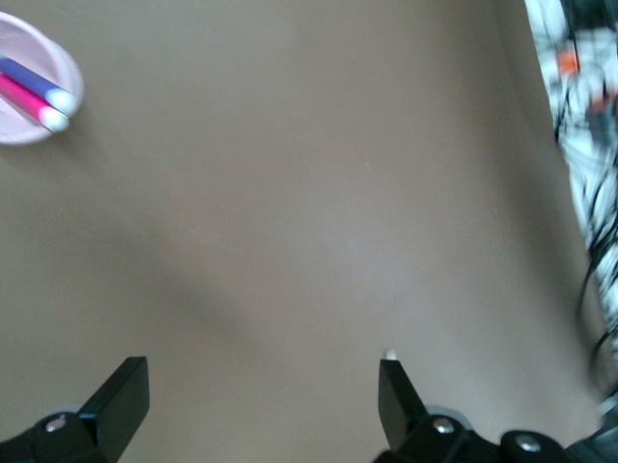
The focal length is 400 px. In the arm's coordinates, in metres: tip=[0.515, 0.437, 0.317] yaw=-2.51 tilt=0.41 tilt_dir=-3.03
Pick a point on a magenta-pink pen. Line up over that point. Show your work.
Magenta-pink pen: at (1, 83)
Where the gripper would land: (182, 195)
Gap right in the image ≈ -0.140 m
Gap up in the image ≈ 0.120 m
Image right, in the arm's axes = (cos(yaw), sin(yaw)) = (cos(-2.51), sin(-2.51)) = (-0.807, -0.590)
Image up, in the arm's axes = (-sin(yaw), cos(yaw)) = (0.590, -0.807)
Move = gap right * image right + gap up * image up = -0.140 * (-0.807, -0.590) + 0.120 * (0.590, -0.807) = (0.184, -0.014) m
Target = tip + move = (0.515, 0.437) + (0.184, -0.014) = (0.699, 0.423) m
Length of the move = sqrt(0.184^2 + (-0.014)^2) = 0.185 m
Lined up to begin with (within 0.02 m)? 0.185 >= 0.02, so no
